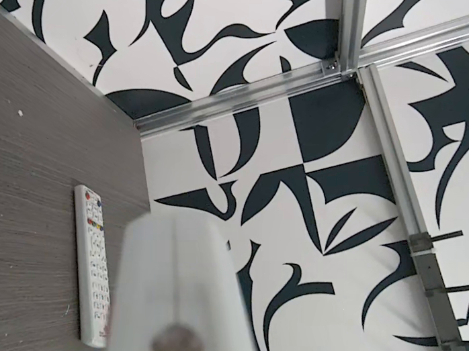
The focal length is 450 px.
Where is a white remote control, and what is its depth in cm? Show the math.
Pixel: (94, 277)
Endpoints: (89, 189), (96, 347)
Span in pixels = √((96 - 89)² + (347 - 189)²) = 158 px
Physical span ≈ 18.1 cm
Distance = focal length · physical span / span in pixels = 450 · 18.1 / 158 = 51.6 cm
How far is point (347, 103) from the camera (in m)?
0.849
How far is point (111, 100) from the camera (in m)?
0.837
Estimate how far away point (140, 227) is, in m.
0.068
